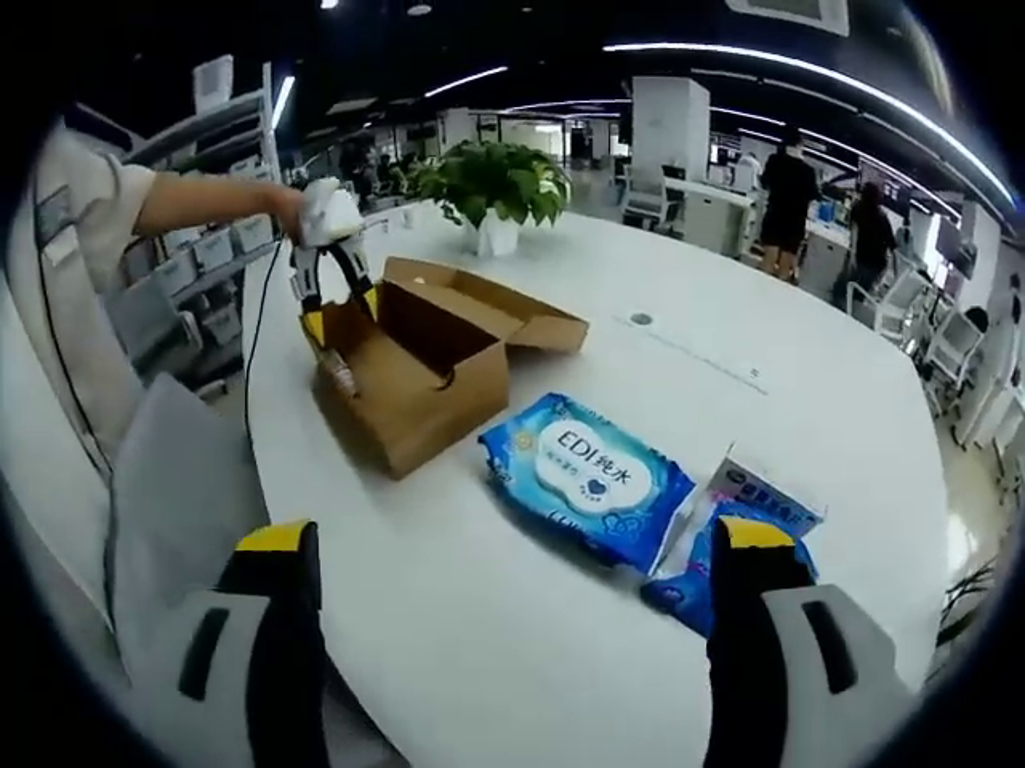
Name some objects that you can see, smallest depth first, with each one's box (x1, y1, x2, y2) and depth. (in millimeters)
- blue wet wipes package: [641, 501, 818, 638]; 182 mm
- blue wet wipes package: [479, 394, 695, 573]; 281 mm
- brown cardboard box: [311, 258, 588, 478]; 429 mm
- green potted plant: [410, 142, 570, 256]; 665 mm
- small white box: [232, 214, 274, 254]; 1597 mm
- white office chair: [621, 168, 669, 229]; 2781 mm

